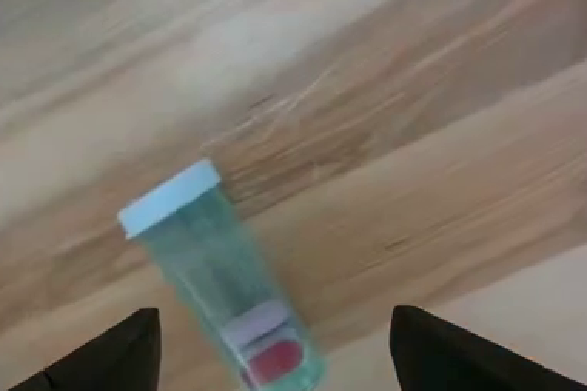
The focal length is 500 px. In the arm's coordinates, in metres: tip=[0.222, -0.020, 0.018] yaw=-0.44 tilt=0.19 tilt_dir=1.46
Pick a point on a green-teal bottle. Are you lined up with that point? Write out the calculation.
Green-teal bottle: at (225, 308)
Spot straight below the gripper: (274, 301)
Offset right in the image ≈ -0.013 m
Offset up in the image ≈ -0.001 m
Image right, in the arm's axes = (cos(yaw), sin(yaw)) = (cos(-0.44), sin(-0.44)) = (0.905, -0.426)
Image up, in the arm's axes = (-sin(yaw), cos(yaw)) = (0.426, 0.905)
Move = offset right · image right + offset up · image up = -0.013 · (0.905, -0.426) + (-0.001) · (0.426, 0.905) = (-0.012, 0.005) m
Target = tip + move = (0.222, -0.020) + (-0.012, 0.005) = (0.210, -0.015) m
Distance to move = √((-0.012)² + 0.005²) = 0.013 m
Lined up (within 0.02 m)? 0.013 < 0.02, so yes
